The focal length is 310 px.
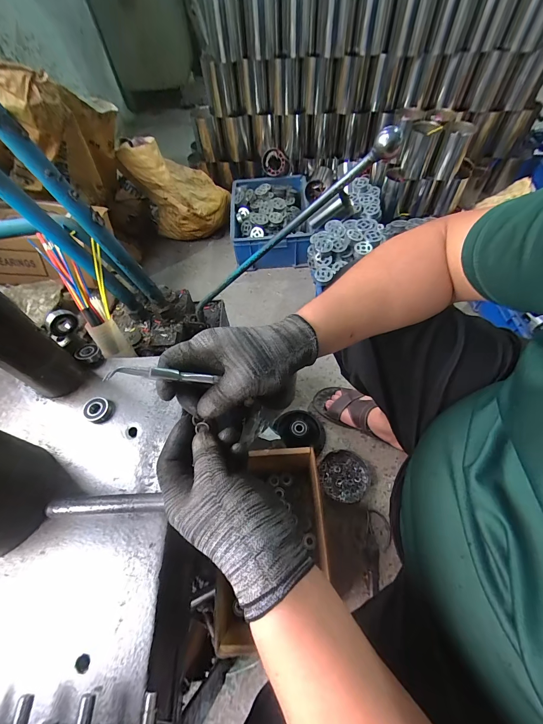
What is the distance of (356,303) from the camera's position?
32.7 cm

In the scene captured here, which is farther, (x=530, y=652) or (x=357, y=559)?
(x=357, y=559)

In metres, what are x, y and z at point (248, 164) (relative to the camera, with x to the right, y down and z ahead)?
(-0.105, -0.912, 1.418)

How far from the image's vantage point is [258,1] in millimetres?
985

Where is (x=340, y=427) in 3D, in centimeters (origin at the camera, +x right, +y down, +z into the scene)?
(19.4, 18.4, 86.4)

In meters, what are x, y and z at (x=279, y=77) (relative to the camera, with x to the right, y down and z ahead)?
(0.029, -1.045, 1.128)

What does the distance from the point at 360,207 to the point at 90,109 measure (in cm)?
84.5

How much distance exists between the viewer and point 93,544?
13.53 inches

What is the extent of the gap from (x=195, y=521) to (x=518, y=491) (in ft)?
0.887

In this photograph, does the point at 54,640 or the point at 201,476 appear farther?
the point at 54,640

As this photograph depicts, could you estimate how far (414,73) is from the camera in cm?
117.6

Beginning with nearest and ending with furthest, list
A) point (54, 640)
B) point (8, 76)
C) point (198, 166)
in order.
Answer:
point (54, 640) → point (8, 76) → point (198, 166)

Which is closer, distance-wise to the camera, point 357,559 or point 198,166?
point 357,559

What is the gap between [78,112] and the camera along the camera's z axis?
2.657 ft

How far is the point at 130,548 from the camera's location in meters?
0.339

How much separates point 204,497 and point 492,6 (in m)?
1.715

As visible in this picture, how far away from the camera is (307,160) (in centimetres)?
136.5

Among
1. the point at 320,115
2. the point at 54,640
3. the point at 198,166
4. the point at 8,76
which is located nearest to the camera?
the point at 54,640

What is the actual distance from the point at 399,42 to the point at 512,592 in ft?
5.189

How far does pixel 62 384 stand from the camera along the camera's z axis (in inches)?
17.25

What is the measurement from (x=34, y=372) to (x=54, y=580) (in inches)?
9.64

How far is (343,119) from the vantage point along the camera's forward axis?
128.3cm

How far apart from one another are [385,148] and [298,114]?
1193 mm
